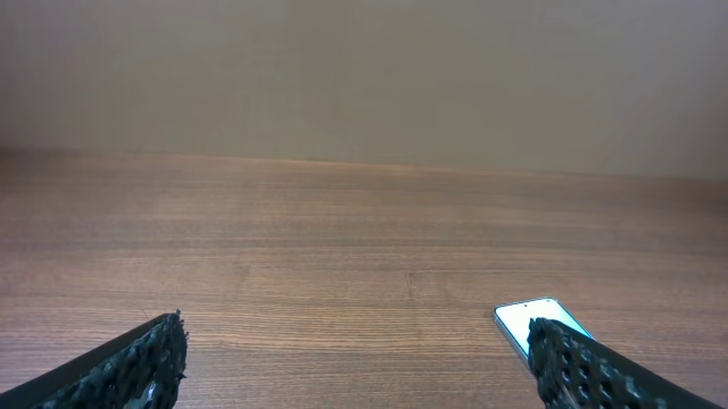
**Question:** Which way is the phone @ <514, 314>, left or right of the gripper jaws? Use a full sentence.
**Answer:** Horizontally, the phone @ <514, 314> is offset from the gripper to the right.

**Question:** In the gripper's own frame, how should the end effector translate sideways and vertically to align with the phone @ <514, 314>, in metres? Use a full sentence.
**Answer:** To center the phone @ <514, 314> on the tool axis, the gripper moves 0.136 m right and 0.163 m down.

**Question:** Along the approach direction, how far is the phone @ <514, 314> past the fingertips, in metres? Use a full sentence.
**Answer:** Projected onto the approach axis, the distance from the fingertips to the phone @ <514, 314> comes to 0.186 m.

